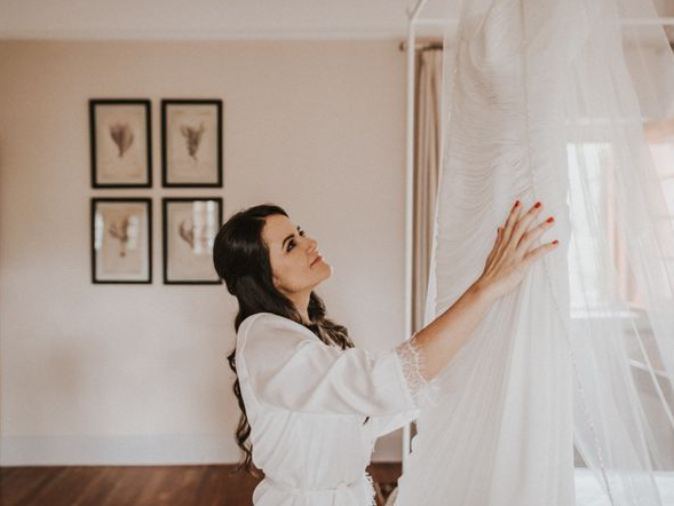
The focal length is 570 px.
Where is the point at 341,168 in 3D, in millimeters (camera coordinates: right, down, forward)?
(29, -518, 3512)

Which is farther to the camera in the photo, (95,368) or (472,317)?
(95,368)

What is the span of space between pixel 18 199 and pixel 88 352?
1.04 m

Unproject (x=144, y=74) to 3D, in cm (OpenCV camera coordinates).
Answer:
(-119, -110, 352)

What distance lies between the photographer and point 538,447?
101 centimetres

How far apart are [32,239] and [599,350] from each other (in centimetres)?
349

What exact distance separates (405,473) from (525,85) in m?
0.86

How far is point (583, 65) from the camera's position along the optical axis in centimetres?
100

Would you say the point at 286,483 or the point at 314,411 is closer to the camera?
the point at 314,411

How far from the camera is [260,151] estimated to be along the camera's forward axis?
3510mm

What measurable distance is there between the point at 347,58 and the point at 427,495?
2.89m

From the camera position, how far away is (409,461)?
127 centimetres

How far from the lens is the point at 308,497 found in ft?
4.23

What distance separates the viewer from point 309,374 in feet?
3.47

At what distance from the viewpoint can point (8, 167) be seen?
355cm

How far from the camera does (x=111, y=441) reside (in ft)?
11.6

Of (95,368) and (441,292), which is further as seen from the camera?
(95,368)

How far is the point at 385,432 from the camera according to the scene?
150 centimetres

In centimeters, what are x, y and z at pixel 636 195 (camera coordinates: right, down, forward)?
(50, -10, 95)

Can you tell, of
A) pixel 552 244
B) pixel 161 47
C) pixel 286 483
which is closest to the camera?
pixel 552 244

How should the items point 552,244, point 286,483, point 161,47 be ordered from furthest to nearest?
point 161,47 > point 286,483 > point 552,244

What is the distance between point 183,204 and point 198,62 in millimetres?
876

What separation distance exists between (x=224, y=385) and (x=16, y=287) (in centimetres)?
144
